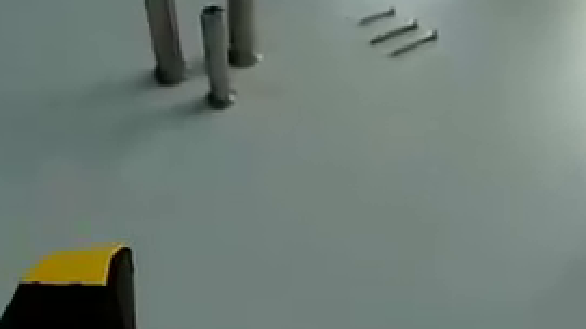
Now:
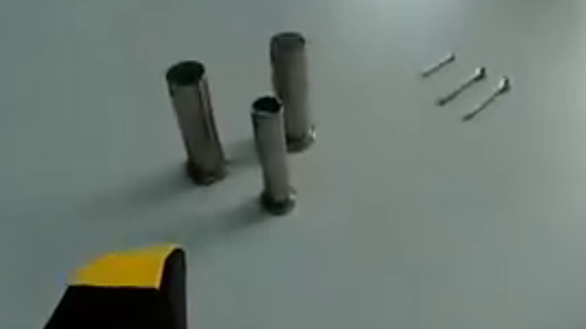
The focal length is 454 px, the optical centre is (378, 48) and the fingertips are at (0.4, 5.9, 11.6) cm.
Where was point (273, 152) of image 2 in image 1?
[216, 56]
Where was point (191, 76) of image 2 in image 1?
out of view
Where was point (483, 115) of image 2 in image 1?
[408, 57]
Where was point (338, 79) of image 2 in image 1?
[290, 20]
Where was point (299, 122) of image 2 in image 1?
[245, 41]
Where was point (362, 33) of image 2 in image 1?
out of view
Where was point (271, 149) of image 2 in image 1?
[215, 53]
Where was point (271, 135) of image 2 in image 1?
[215, 40]
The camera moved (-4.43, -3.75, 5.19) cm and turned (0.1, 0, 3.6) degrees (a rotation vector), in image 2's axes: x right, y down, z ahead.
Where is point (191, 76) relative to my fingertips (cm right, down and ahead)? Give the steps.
Match in image 1: out of view, so can't triangulate
Depth ~ 19.6 cm
Right of the camera ~ -8.6 cm
Down from the camera ~ 1.3 cm
Offset = (right, down, depth) - fingertips = (-8.6, 1.3, 19.6) - (0.4, 5.9, 11.6) = (-9.0, -4.6, 8.0) cm
Between the fingers? no
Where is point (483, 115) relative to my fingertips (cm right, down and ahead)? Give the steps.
Match in image 1: (408, 57)
Lens distortion: small
With the camera's turn undone = (408, 57) rotated by (-0.1, 0, -3.6) degrees = (409, 56)
Parallax in x = 409 - 483 = -74 px
Pixels from centre = 409 - 378 = 31 px
Depth = (focal length * move right - pixels from centre * move ahead) / parallax = (454 * (-4.43) - 31 * 5.19) / (-74) = (-2011.22 - 160.89) / (-74) = -2172.11 / (-74) = 29.4 cm
Right of the camera ~ 7.0 cm
Down from the camera ~ 4.5 cm
Offset = (right, down, depth) - fingertips = (7.0, 4.5, 29.4) - (0.4, 5.9, 11.6) = (6.6, -1.4, 17.8) cm
Between the fingers? no
